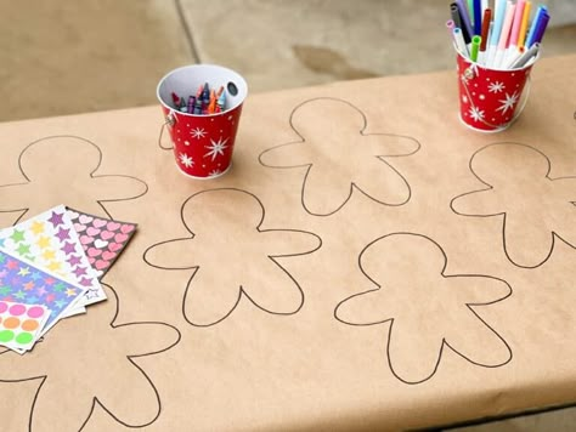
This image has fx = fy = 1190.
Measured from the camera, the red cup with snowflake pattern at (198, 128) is 1.3 m away.
